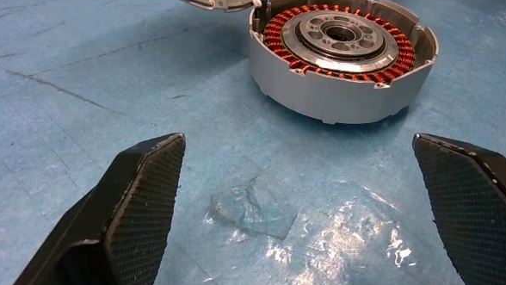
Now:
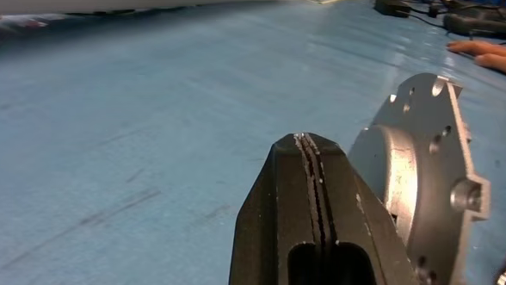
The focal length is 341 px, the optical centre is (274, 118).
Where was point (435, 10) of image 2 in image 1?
out of view
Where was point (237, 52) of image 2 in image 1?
out of view
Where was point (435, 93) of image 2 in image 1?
out of view
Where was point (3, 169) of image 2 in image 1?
out of view
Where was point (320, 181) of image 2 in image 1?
on the gripper
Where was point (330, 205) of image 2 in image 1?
on the gripper
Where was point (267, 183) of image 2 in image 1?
on the gripper
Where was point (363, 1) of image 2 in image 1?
out of view
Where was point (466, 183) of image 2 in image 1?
on the gripper
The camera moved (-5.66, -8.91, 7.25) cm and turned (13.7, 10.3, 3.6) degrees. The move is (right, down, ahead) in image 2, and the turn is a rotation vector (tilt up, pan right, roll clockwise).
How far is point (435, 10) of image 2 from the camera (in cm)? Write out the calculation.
Same point in image 1: out of view, so can't triangulate
Depth by eye ~ 87.2 cm
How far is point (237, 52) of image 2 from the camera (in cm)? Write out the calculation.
Same point in image 1: out of view, so can't triangulate
Depth by eye ~ 44.4 cm
